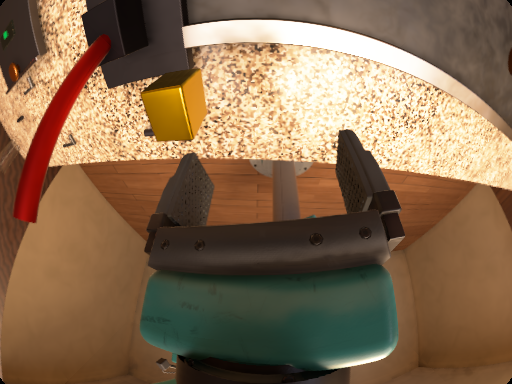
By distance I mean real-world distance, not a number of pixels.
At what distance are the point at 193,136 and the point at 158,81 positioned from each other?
0.046 metres

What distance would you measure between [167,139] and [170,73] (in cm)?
5.0

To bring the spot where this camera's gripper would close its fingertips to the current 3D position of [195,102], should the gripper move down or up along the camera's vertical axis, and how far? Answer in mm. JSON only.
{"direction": "up", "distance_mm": 38}

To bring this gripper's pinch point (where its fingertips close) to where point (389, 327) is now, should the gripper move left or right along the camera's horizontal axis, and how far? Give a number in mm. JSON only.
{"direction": "right", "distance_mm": 30}

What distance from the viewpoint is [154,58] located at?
0.170 metres

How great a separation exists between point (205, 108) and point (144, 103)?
0.051m

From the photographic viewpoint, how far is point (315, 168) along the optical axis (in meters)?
1.623

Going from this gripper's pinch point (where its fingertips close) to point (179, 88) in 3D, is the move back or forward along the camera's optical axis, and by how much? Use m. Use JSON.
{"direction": "back", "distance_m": 0.040}

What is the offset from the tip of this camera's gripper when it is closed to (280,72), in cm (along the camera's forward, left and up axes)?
(8.2, -2.3, 13.3)

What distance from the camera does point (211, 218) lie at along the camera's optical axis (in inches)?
94.41

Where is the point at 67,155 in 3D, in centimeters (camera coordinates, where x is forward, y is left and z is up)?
(32.3, 50.2, 9.7)

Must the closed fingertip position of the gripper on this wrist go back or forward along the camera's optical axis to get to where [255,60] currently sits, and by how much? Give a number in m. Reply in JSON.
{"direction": "forward", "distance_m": 0.071}

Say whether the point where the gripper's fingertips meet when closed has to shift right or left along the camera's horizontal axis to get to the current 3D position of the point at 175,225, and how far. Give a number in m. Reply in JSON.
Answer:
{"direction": "left", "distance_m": 0.054}

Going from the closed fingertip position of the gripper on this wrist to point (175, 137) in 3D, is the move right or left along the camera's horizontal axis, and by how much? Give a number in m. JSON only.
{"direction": "left", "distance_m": 0.063}

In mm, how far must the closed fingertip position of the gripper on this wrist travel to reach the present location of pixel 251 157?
208

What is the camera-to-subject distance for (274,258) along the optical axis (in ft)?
0.197

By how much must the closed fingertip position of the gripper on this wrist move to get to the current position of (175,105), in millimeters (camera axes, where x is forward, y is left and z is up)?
(-31, 56, 30)

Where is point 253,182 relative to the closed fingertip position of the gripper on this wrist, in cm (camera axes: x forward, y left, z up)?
(168.2, 3.2, 6.9)

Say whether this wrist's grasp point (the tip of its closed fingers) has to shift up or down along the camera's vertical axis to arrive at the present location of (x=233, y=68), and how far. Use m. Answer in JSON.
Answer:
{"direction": "up", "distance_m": 0.138}

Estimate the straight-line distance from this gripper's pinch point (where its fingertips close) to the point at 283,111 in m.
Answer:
0.163
